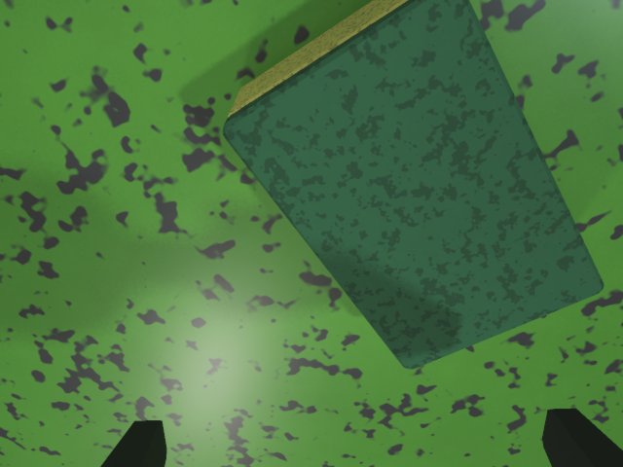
Along the camera's viewing axis, the sponge at (415, 177) is 5.3 inches out.
From the viewpoint of this photo, point (278, 377) is 8.5 inches away.
Relative to the camera, point (326, 173) sits at a depth of 5.4 inches.
The distance of point (350, 0) from the sponge at (415, 177) is about 1.9 inches.
The distance from the camera to point (62, 446) comes out to 9.6 inches.
From the viewpoint of this photo, point (291, 26) is 5.7 inches away.
